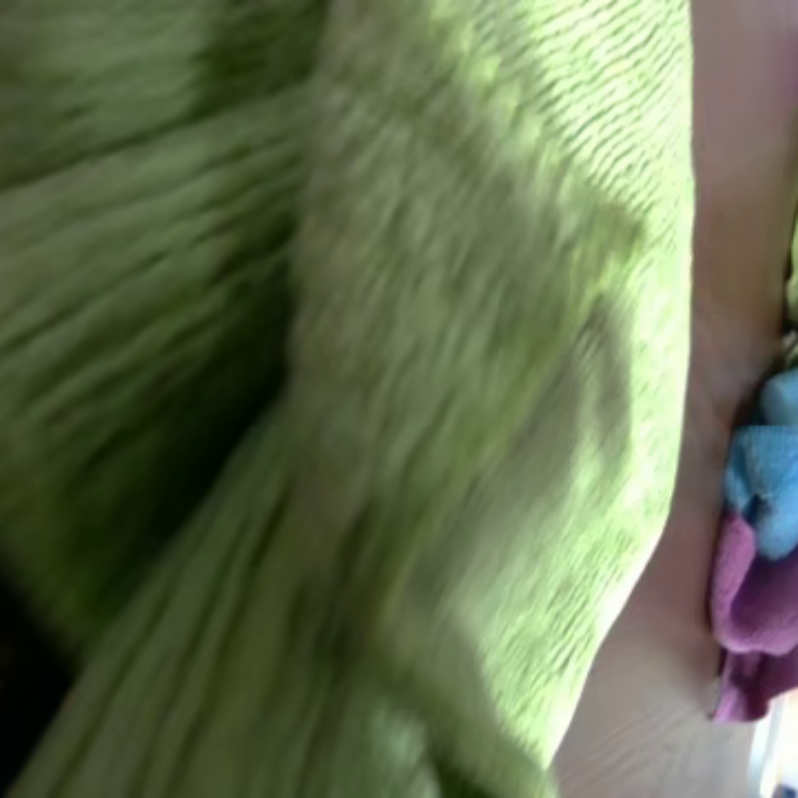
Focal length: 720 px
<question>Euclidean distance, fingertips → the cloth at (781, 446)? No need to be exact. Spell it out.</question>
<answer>Fourteen inches.</answer>
